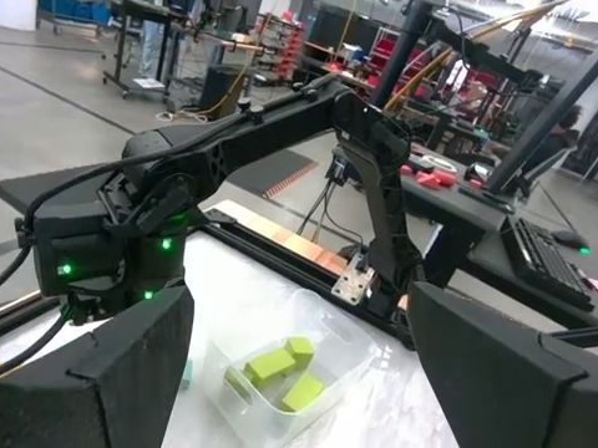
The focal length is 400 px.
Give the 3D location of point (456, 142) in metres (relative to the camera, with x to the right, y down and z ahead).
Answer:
(1.354, -0.706, 3.609)

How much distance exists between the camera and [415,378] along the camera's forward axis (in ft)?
2.001

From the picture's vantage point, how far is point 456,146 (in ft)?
11.885

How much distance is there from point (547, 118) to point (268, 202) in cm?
230.7

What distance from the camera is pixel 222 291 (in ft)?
2.080

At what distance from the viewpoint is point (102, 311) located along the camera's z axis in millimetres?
330

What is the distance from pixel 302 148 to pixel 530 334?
443.4cm

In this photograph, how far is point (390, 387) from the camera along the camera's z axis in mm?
576

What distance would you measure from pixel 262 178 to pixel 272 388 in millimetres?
2923

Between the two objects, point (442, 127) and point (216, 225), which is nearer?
point (216, 225)

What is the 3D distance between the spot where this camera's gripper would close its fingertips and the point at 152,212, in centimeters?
23.5

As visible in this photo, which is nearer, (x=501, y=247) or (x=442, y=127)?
(x=501, y=247)

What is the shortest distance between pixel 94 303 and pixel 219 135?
0.179m

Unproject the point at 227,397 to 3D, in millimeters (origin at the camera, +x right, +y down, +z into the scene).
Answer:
(-81, 195, 443)

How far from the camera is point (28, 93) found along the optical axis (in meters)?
3.281

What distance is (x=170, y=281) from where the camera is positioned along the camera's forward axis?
367 mm

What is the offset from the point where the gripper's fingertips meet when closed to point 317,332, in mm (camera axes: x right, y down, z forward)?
(25, 144, 500)

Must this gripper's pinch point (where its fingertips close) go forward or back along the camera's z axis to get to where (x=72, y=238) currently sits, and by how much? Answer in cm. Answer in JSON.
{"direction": "forward", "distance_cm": 18.9}

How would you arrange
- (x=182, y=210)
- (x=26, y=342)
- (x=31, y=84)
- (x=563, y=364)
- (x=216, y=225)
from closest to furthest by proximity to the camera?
(x=563, y=364)
(x=182, y=210)
(x=26, y=342)
(x=216, y=225)
(x=31, y=84)

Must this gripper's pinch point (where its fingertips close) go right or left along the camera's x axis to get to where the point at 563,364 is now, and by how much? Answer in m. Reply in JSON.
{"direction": "right", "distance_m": 0.040}

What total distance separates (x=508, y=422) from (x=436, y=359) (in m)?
0.023

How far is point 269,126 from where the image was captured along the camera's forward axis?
1.172 feet

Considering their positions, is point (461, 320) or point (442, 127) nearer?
point (461, 320)

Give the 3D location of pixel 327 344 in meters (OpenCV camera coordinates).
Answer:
(0.039, 0.173, 0.583)

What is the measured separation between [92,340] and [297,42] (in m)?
5.496

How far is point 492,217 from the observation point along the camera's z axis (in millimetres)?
1014

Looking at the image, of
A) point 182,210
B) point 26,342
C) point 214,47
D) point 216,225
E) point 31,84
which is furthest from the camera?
point 214,47
